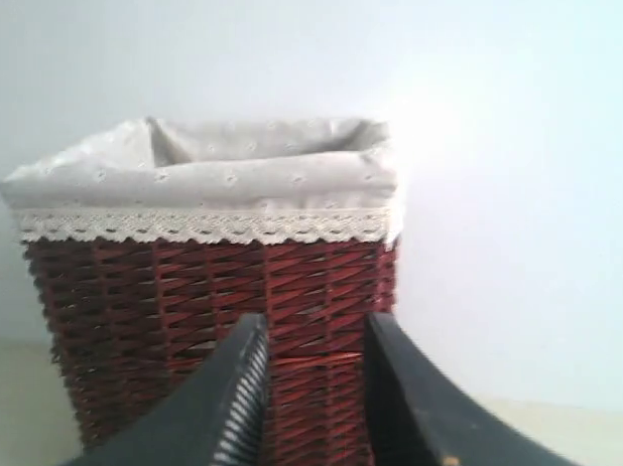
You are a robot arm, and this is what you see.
farther target (the spot at pixel (276, 201), the spot at pixel (440, 163)) - the spot at pixel (440, 163)
direct distance the spot at pixel (440, 163)–the spot at pixel (371, 10) - 173mm
the spot at pixel (364, 82) depth estimate - 508mm
the spot at pixel (402, 60) observed depth - 495mm
